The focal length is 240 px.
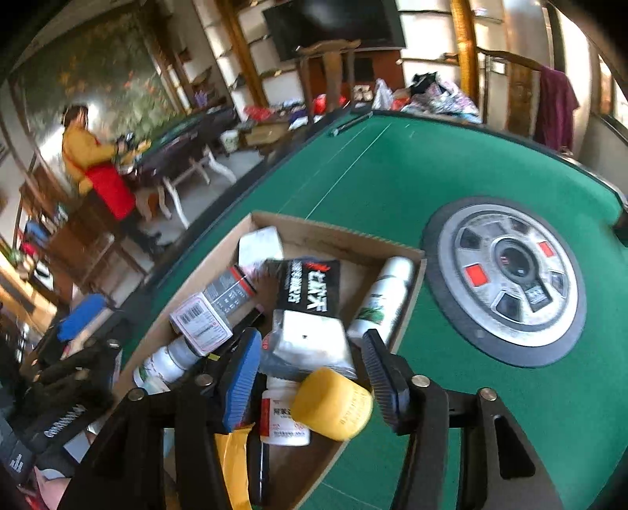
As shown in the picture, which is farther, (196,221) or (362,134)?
(362,134)

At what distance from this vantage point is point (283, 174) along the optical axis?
0.39 metres

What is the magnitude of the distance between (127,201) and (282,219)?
1710mm

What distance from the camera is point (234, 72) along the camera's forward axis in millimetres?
2031

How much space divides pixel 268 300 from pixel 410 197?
0.711 feet

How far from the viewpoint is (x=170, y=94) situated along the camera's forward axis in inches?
80.30

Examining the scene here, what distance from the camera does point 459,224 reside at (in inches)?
9.33

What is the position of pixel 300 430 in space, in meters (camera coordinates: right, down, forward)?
(-0.006, 0.097, 0.123)

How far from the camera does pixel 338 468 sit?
0.428 ft

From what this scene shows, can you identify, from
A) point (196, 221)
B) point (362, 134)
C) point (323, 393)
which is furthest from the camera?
point (362, 134)

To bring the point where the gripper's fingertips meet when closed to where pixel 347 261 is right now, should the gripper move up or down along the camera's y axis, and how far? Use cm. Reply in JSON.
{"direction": "up", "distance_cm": 4.5}

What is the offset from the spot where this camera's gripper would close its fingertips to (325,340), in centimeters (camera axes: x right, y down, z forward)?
(0.8, 0.8, 2.1)

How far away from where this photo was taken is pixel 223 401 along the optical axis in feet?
0.22

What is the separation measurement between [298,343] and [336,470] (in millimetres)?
104

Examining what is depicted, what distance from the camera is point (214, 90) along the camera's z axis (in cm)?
230.0

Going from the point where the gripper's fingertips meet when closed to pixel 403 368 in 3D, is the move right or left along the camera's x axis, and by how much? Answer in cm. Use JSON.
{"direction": "right", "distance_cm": 3.4}

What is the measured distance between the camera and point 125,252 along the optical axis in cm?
142.3

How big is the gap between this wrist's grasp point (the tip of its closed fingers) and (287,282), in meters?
0.06

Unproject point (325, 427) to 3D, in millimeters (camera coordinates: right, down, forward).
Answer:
(8, 81, 106)

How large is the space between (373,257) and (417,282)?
5.8 cm

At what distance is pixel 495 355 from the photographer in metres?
0.15

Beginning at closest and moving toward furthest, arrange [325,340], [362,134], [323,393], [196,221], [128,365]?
[323,393] < [325,340] < [128,365] < [196,221] < [362,134]

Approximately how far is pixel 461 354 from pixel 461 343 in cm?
1.0

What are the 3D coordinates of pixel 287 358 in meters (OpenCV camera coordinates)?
(-0.015, 0.057, 0.149)

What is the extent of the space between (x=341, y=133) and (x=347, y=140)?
0.05 metres

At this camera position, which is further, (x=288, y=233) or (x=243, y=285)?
(x=288, y=233)

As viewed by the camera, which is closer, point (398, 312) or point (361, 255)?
point (398, 312)
